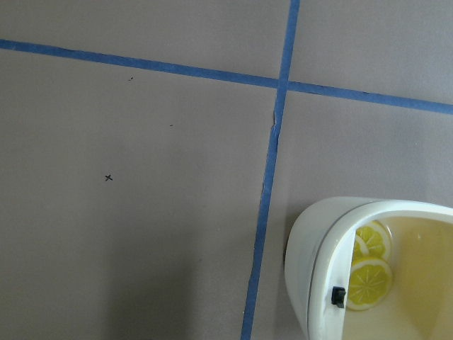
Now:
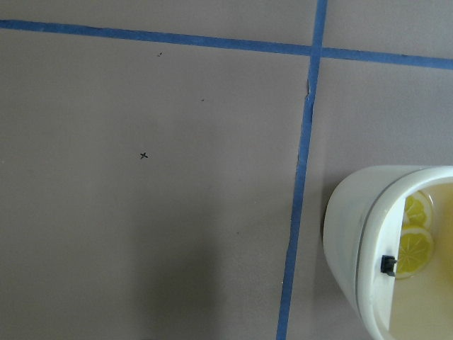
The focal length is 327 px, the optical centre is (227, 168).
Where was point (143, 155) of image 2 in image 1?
[108, 177]
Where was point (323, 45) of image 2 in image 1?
[290, 79]
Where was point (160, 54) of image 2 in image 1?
[131, 78]
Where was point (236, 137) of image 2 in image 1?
[203, 163]
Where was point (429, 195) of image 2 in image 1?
[388, 227]
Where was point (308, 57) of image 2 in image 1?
[275, 90]
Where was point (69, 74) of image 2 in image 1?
[37, 93]
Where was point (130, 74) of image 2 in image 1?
[100, 97]
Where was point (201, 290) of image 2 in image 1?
[160, 318]
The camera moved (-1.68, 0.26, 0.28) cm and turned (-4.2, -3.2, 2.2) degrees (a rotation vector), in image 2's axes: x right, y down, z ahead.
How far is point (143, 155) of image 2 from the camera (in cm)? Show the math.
Same point in image 1: (108, 177)
Lens distortion: small
With the camera's turn undone = (108, 177) rotated by (4.2, 3.2, -2.2) degrees = (128, 157)
Disparity in x = 128 − 143 = -15 px
Pixels from centre = 128 − 227 = -99 px
Depth = (focal length × move right − pixels from centre × move ahead) ÷ disparity = (327 × (-1.68) − (-99) × 0.28) ÷ (-15) = (-549.36 − (-27.72)) ÷ (-15) = -521.64 ÷ (-15) = 34.8 cm
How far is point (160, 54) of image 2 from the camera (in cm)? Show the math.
Same point in image 1: (131, 78)
Lens distortion: small
With the camera's turn undone = (131, 78) rotated by (4.2, 3.2, -2.2) degrees = (145, 57)
Disparity in x = 145 − 160 = -15 px
Pixels from centre = 145 − 227 = -82 px
Depth = (focal length × move right − pixels from centre × move ahead) ÷ disparity = (327 × (-1.68) − (-82) × 0.28) ÷ (-15) = (-549.36 − (-22.96)) ÷ (-15) = -526.4 ÷ (-15) = 35.1 cm
